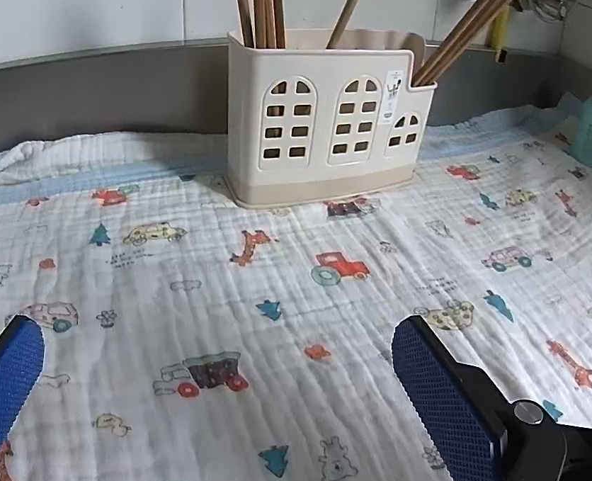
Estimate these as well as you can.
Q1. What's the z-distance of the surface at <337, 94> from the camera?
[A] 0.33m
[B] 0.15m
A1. A

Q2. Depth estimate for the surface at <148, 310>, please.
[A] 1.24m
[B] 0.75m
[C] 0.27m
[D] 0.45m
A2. C

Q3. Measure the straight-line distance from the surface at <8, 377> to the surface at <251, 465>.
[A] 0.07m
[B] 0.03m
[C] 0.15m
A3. C

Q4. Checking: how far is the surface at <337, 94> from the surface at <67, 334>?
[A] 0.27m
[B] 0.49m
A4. A

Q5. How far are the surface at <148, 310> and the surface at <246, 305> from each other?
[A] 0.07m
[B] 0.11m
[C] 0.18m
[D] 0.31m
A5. A

